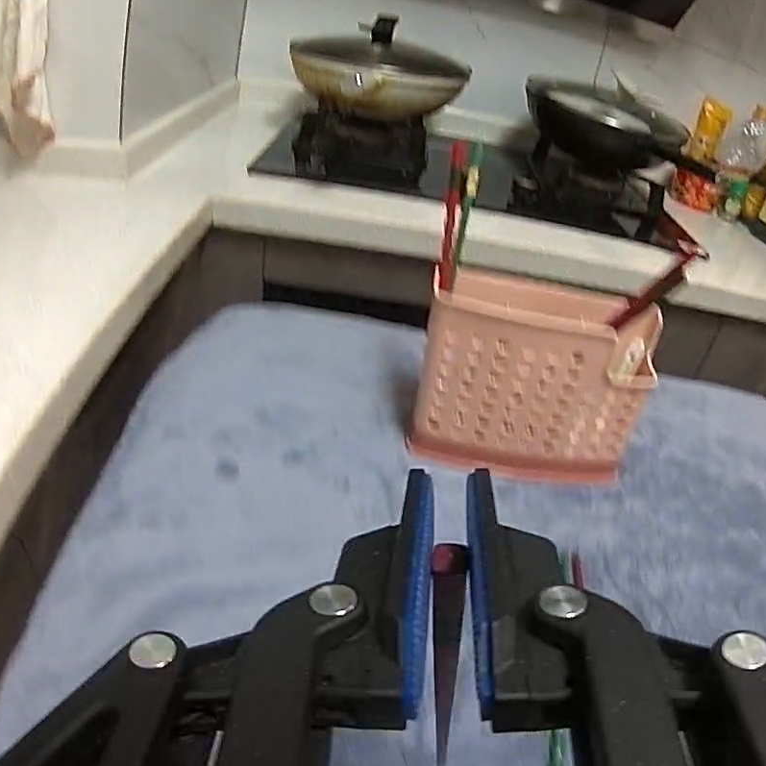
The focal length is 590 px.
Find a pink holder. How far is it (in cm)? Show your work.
Position in the image: (531, 385)
Edge pixels: (424, 360), (644, 400)
Apparent size = sqrt((644 - 424)^2 + (400 - 360)^2) = 224 px
Physical size: about 18.3 cm
Distance = focal length * physical size / apparent size = 590 * 18.3 / 224 = 48.2 cm
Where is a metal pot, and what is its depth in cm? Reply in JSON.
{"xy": [605, 130], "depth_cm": 94.4}
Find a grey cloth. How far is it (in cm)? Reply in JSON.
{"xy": [259, 451], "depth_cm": 45.5}
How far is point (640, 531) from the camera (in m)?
0.450
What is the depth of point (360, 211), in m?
0.791
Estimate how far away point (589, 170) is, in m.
1.068
